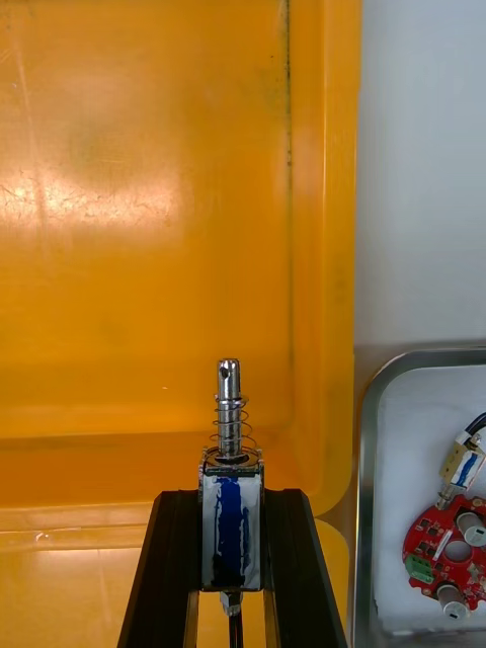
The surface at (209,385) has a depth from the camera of 0.269 m.
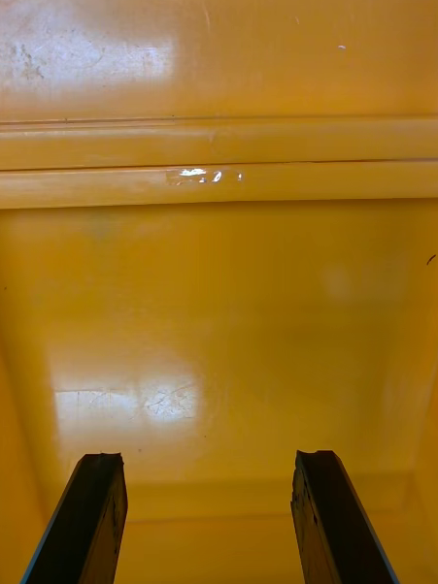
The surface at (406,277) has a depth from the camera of 0.245 m.
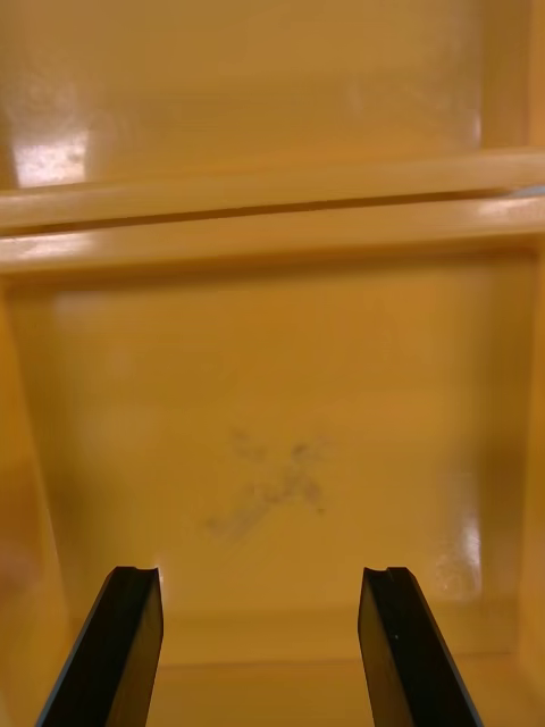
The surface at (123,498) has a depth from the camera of 0.278 m.
